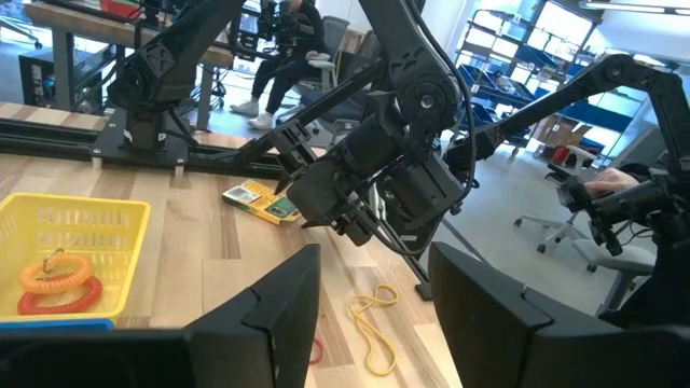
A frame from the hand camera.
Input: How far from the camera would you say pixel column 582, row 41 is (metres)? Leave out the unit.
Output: 4.487
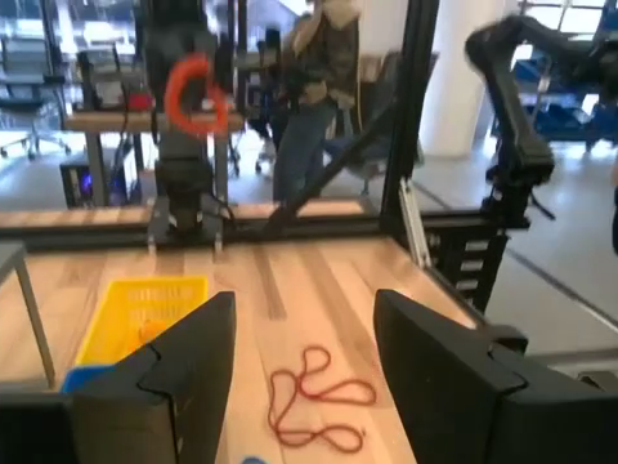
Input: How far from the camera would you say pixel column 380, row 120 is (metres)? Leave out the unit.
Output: 0.675
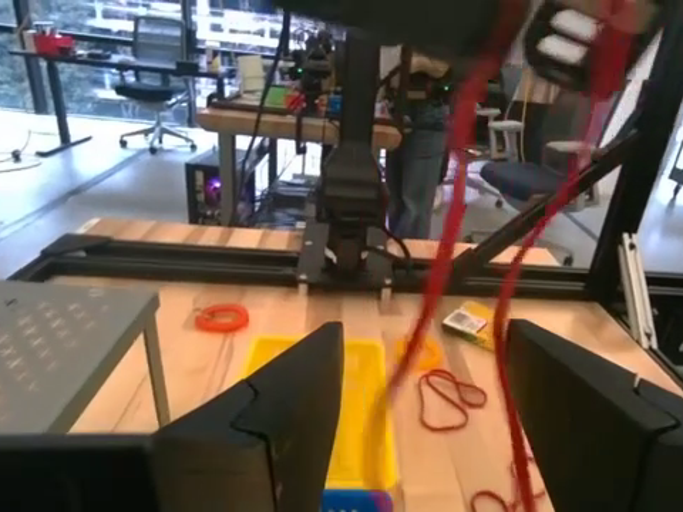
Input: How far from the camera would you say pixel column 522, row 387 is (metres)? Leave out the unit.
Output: 0.092
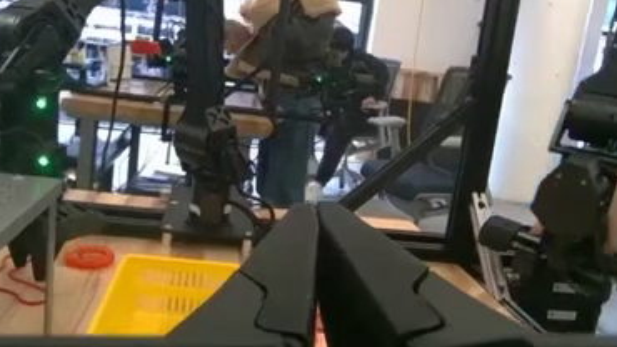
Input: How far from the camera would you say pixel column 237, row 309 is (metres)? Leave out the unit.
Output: 0.064
